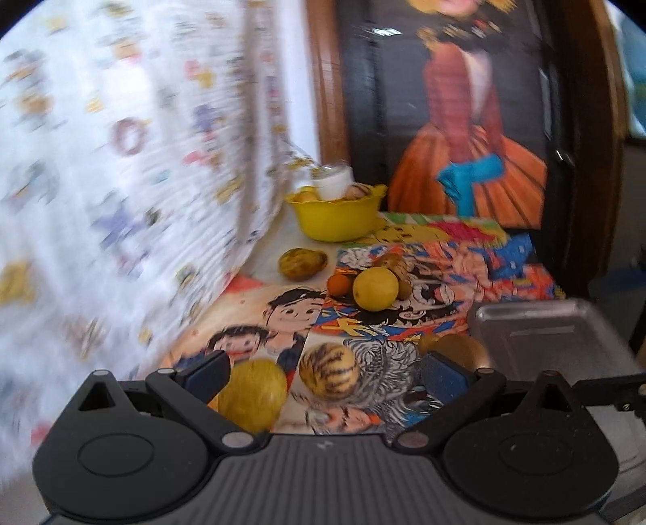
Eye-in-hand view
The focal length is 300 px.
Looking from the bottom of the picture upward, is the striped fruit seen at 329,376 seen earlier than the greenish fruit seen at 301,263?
Yes
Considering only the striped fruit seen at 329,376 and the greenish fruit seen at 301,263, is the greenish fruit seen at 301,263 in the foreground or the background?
The background
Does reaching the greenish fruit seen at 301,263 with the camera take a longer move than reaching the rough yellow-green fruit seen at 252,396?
Yes
